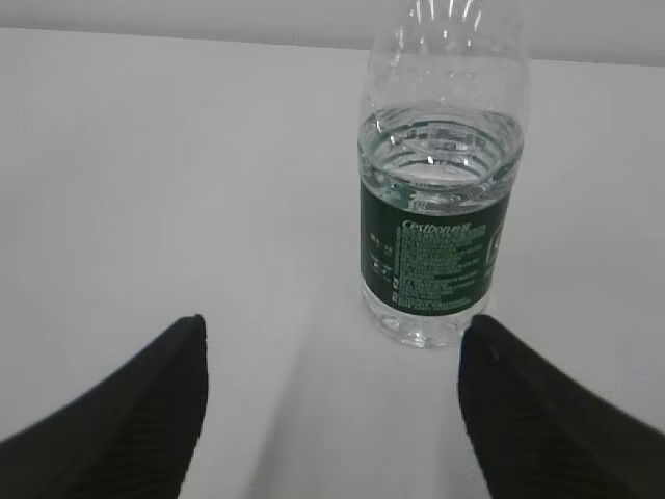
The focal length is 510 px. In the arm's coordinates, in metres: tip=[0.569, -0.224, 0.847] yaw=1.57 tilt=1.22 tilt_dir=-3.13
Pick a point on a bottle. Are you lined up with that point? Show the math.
Bottle: pixel (426, 274)
Where the gripper would land if it went straight down: (336, 482)
Offset right in the image ~ 0.037 m
Offset up in the image ~ 0.057 m
Image right, in the arm's axes = (cos(yaw), sin(yaw)) = (cos(1.57), sin(1.57)) = (0.001, 1.000)
Image up, in the arm's axes = (-sin(yaw), cos(yaw)) = (-1.000, 0.001)
Move = offset right * image right + offset up * image up = 0.037 * (0.001, 1.000) + 0.057 * (-1.000, 0.001) = (-0.057, 0.037) m
Goal = tip + move = (0.569, -0.224) + (-0.057, 0.037) = (0.512, -0.187) m
Length of the move = sqrt((-0.057)**2 + 0.037**2) = 0.068 m
Lined up (within 0.02 m)? 0.068 >= 0.02, so no
